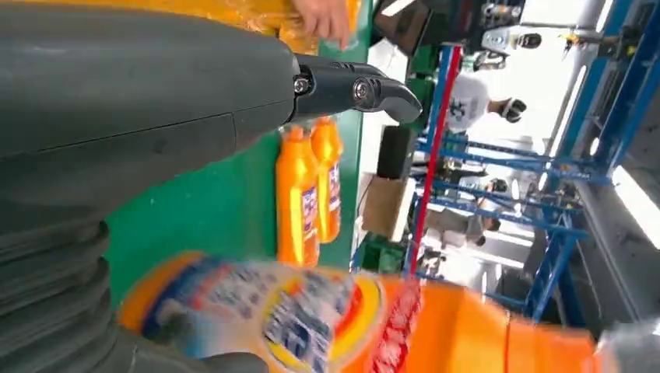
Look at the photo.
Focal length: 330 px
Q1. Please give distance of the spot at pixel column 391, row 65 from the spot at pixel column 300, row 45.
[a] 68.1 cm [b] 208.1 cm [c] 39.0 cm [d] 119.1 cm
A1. a

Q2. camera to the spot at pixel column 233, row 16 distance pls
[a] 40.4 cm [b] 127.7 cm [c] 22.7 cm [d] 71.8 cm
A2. a

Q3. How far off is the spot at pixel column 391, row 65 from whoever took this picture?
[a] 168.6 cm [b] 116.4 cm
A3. b

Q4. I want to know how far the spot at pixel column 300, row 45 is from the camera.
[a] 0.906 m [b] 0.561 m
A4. b

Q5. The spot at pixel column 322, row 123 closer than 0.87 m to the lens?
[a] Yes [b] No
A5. a

